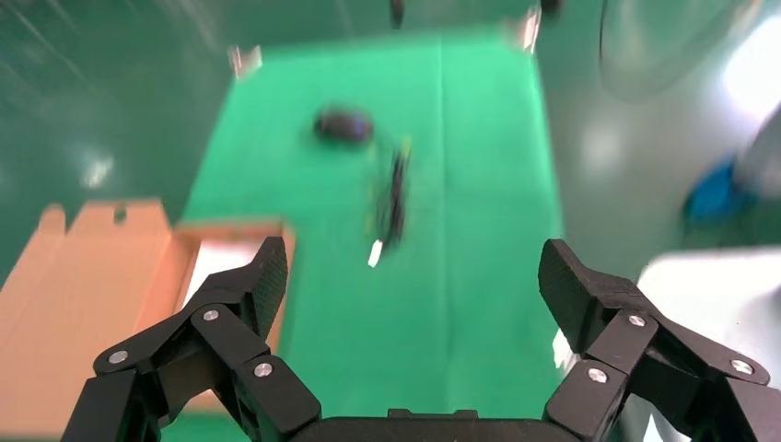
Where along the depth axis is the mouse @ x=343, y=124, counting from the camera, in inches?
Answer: 25.2 in
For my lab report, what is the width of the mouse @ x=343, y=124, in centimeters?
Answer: 4.9 cm
